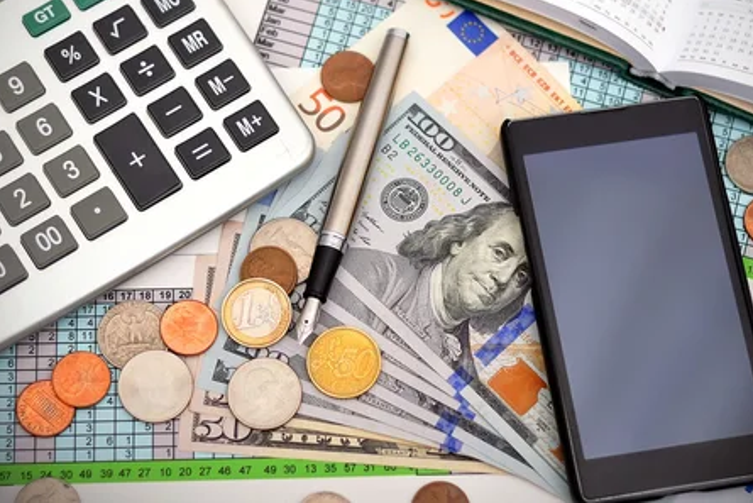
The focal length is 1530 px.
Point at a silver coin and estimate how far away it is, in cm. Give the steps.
Pixel: (264, 393)
Edge pixels: (227, 398), (302, 388)
Span in pixels = sqrt((302 - 227)**2 + (398 - 388)**2) = 76 px
Physical span ~ 2.5 cm
Depth = focal length * physical span / span in pixels = 1530 * 2.5 / 76 = 50.3 cm
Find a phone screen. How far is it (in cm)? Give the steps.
Pixel: (643, 295)
Edge pixels: (603, 146), (681, 444)
Span in pixels = sqrt((681 - 603)**2 + (444 - 146)**2) = 308 px
Physical span ~ 10.1 cm
Depth = focal length * physical span / span in pixels = 1530 * 10.1 / 308 = 50.2 cm
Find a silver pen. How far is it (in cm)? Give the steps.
Pixel: (351, 180)
Edge pixels: (300, 342), (398, 31)
Span in pixels = sqrt((398 - 300)**2 + (342 - 31)**2) = 326 px
Physical span ~ 11.0 cm
Depth = focal length * physical span / span in pixels = 1530 * 11.0 / 326 = 51.6 cm
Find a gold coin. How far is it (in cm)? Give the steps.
Pixel: (344, 363)
Edge pixels: (307, 364), (379, 359)
Span in pixels = sqrt((379 - 307)**2 + (364 - 359)**2) = 72 px
Physical span ~ 2.4 cm
Depth = focal length * physical span / span in pixels = 1530 * 2.4 / 72 = 51.0 cm
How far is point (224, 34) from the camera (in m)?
0.505
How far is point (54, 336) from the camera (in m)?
0.516
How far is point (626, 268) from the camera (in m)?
0.506
